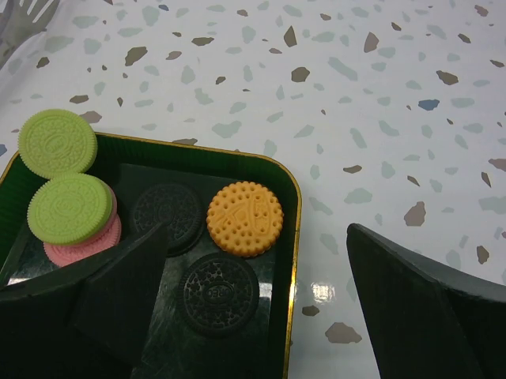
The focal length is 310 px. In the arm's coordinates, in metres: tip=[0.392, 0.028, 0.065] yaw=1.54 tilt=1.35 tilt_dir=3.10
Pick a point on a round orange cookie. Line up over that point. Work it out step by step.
Round orange cookie: at (245, 218)
Spot straight below the gripper: (254, 253)
Gap right in the image ≈ -0.006 m
Gap up in the image ≈ 0.021 m
Image right, in the arm's axes = (cos(yaw), sin(yaw)) = (cos(1.54), sin(1.54)) = (0.031, 1.000)
Image up, in the arm's axes = (-sin(yaw), cos(yaw)) = (-1.000, 0.031)
Move = gap right × image right + gap up × image up = -0.006 × (0.031, 1.000) + 0.021 × (-1.000, 0.031) = (-0.021, -0.005) m
Target = tip + move = (0.392, 0.028) + (-0.021, -0.005) = (0.371, 0.023) m
Length of the move = √((-0.021)² + (-0.005)²) = 0.022 m
Lined up before moving (within 0.02 m)? 0.022 ≥ 0.02, so no
